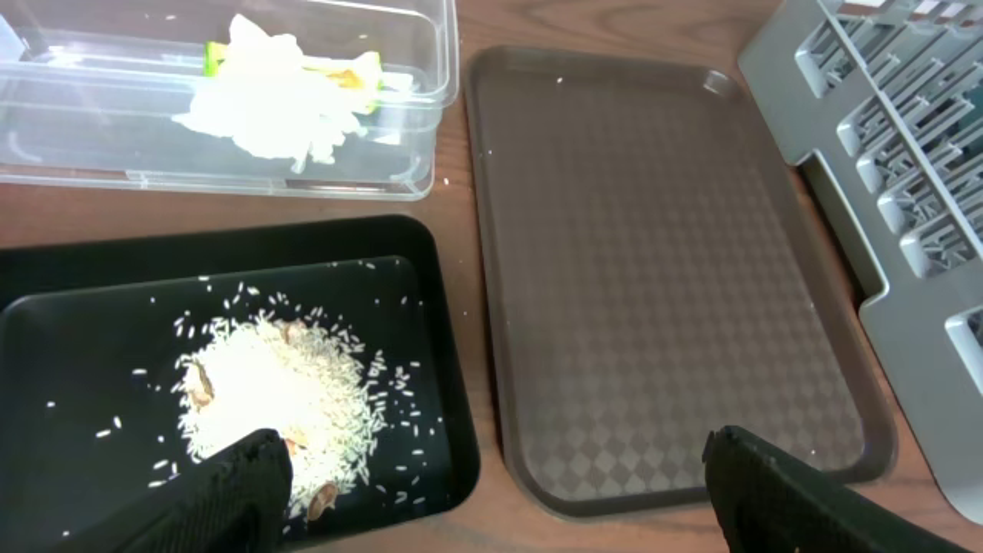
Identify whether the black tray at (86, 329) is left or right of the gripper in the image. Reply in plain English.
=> The answer is left.
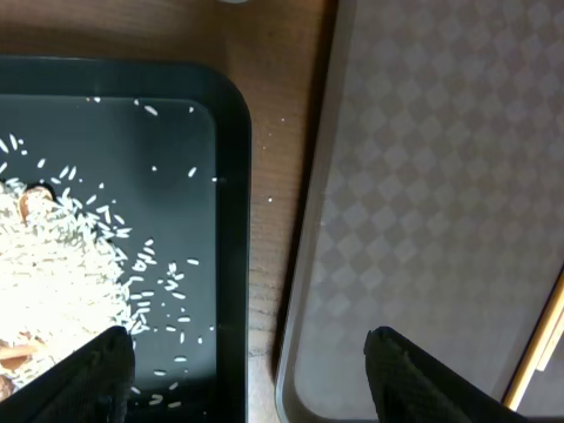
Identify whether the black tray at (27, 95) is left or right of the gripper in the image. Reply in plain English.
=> The answer is left.
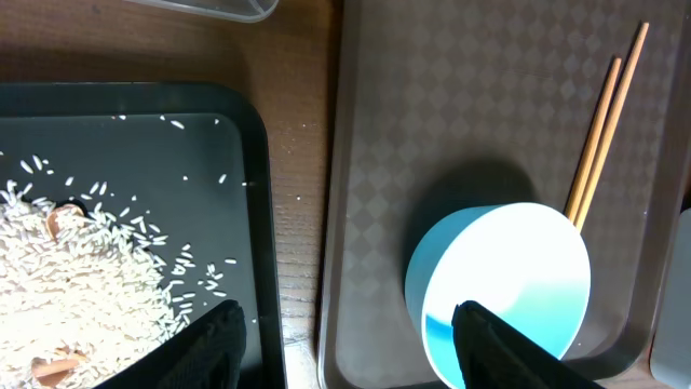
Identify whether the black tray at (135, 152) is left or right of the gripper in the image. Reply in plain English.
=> The answer is left.
